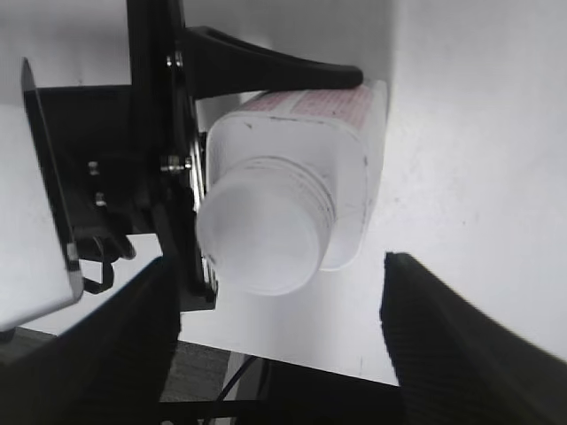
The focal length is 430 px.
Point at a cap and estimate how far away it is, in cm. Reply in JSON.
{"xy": [261, 234], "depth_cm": 12.0}
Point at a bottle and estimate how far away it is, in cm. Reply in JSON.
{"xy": [341, 150], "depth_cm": 13.3}
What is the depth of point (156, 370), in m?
0.10
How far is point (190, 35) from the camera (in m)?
0.15
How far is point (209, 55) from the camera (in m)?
0.16
